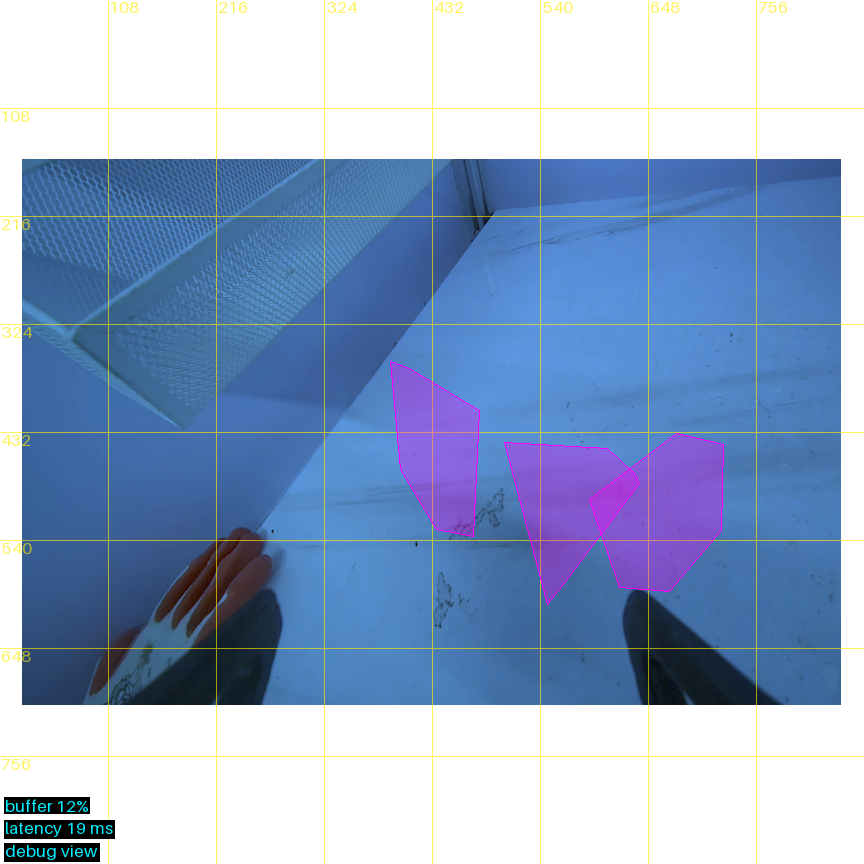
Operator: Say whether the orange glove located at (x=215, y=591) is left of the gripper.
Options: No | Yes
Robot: Yes
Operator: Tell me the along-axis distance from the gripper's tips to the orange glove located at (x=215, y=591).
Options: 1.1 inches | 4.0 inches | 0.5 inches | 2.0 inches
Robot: 4.0 inches
